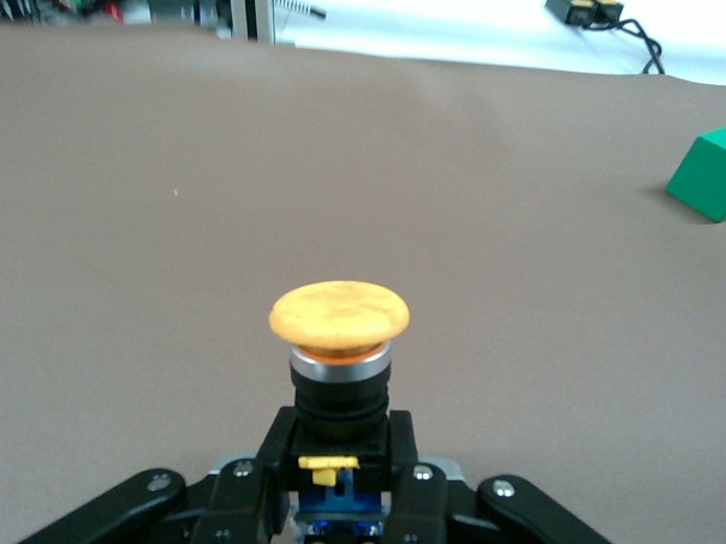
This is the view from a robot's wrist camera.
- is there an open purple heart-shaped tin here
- no
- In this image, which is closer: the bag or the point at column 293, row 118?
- I can't tell, because I don't see any bag.
